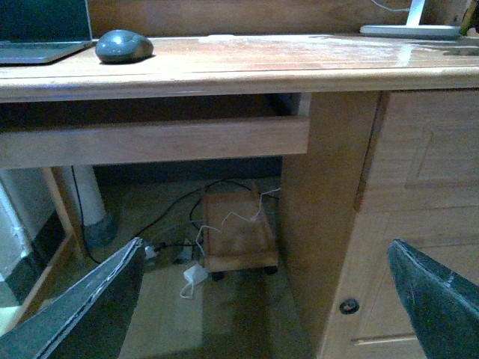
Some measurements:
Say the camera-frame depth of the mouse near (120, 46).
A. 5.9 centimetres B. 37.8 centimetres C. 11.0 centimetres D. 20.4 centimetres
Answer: B
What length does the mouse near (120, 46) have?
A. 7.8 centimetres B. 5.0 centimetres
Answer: A
